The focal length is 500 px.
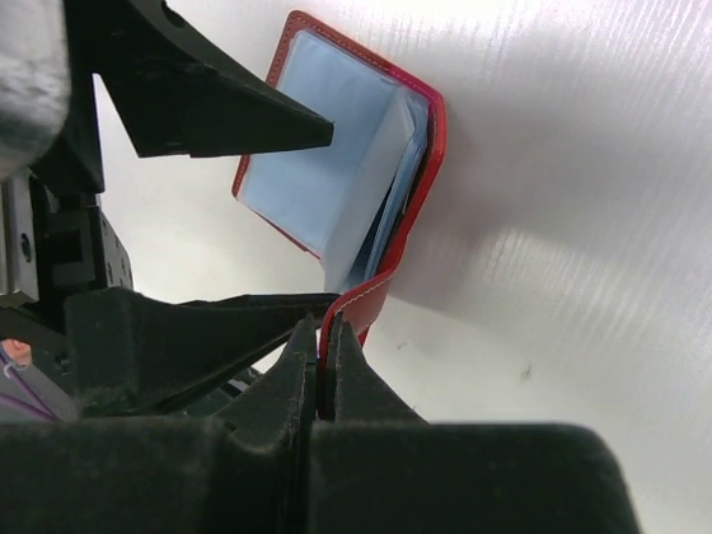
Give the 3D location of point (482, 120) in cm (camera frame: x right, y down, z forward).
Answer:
(5.1, -5.9, 20.1)

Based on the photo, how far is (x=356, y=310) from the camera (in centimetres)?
15.7

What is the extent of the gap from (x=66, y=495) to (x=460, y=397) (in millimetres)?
230

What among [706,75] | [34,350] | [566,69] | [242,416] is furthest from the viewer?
[34,350]

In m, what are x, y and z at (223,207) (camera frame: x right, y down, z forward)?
(-0.079, -0.035, 0.295)

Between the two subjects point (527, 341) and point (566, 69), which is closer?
point (566, 69)

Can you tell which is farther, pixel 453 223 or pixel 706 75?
pixel 453 223

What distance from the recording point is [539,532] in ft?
0.098

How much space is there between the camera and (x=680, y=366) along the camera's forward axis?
0.188 meters

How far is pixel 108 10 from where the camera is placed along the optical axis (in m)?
0.127

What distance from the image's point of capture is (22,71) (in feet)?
0.164

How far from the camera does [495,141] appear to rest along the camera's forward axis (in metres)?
0.201

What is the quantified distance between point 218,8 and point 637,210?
220 millimetres

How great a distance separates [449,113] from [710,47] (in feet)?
0.292

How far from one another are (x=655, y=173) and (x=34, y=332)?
0.198m

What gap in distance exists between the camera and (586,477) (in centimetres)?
3.2

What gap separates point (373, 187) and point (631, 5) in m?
0.105

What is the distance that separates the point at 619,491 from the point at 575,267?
18.1 cm

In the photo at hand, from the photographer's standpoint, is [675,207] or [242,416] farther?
[675,207]

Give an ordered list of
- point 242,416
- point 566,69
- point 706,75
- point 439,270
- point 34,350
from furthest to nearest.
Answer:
point 34,350 > point 439,270 > point 566,69 > point 706,75 > point 242,416

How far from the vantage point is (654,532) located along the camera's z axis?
21.2 cm

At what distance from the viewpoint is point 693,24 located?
158 mm

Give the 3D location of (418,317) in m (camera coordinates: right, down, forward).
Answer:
(0.031, 0.024, 0.244)
